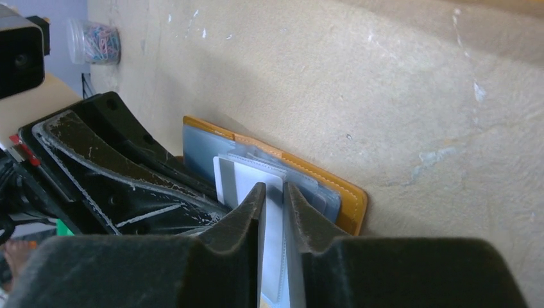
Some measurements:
Given the spot at (95, 81) and the spot at (346, 77), return the one closer to the camera. spot at (346, 77)
Which is nearer in depth, the spot at (153, 124) or the spot at (362, 97)? spot at (362, 97)
How far back from the lens is the spot at (424, 51)? Report lengths in millimetres. 101
From this vantage point, how far off is the spot at (181, 111)? Report lengths in millimetres. 267
Say the depth of the spot at (442, 233). Report lengths in millimetres. 104
What's the spatial distance between the spot at (181, 111) and the spot at (153, 124)? Report lengths in millimetres. 85
